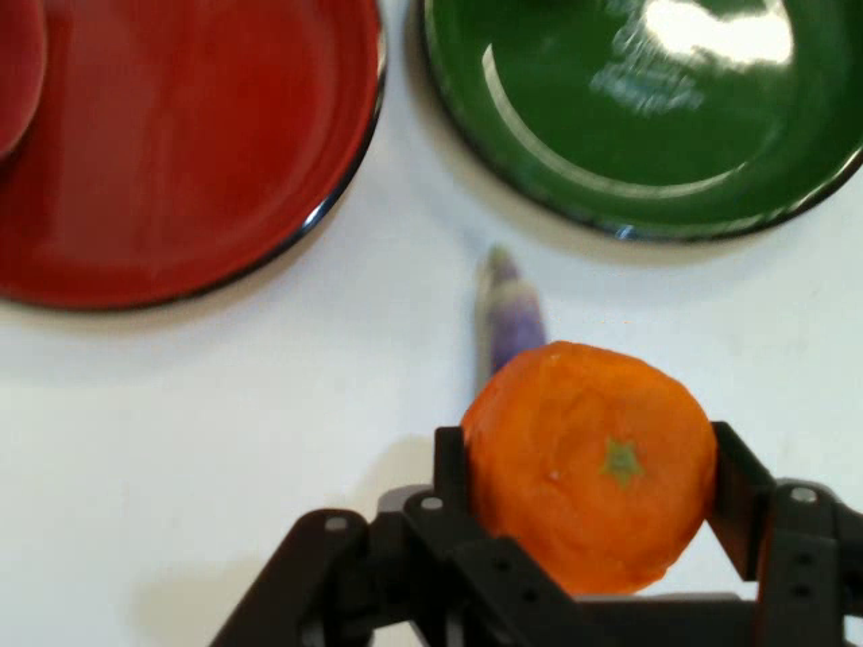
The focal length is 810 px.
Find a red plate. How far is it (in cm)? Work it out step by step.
Position in the image: (202, 127)
Opposite edges: (14, 154), (363, 154)
Size in pixels = 363 − 14 = 349 px
True size ≈ 16.4 cm
Depth = focal length × true size / size in pixels = 810 × 16.4 / 349 = 38.1 cm
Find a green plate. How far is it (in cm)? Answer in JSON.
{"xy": [676, 120], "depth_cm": 40.1}
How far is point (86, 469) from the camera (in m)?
0.354
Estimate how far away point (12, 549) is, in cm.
34.5
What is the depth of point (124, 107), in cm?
38.8
